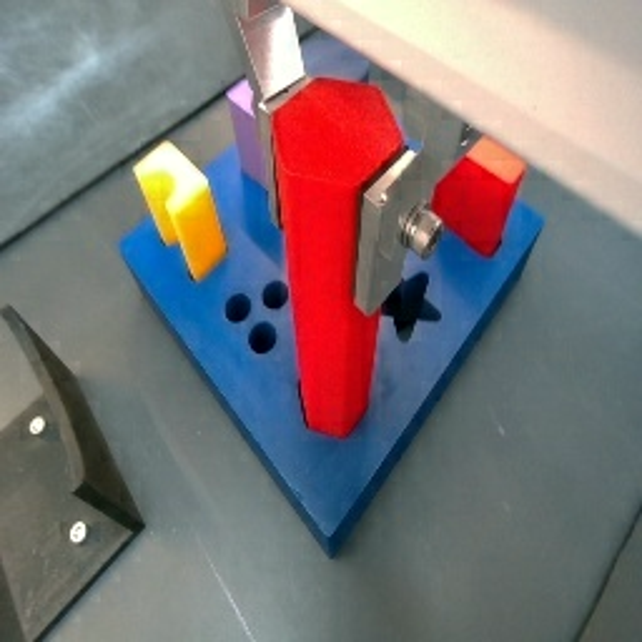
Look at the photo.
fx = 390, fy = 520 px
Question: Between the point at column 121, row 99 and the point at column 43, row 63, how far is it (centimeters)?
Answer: 7.0 centimeters.

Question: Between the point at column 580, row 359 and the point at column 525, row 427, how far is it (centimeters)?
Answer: 6.4 centimeters.

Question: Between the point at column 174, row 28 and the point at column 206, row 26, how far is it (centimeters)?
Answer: 3.7 centimeters.

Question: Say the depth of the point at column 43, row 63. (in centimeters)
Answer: 38.2 centimeters.

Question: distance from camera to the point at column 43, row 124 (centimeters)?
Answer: 38.3 centimeters.

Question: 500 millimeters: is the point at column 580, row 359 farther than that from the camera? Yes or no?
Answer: No.

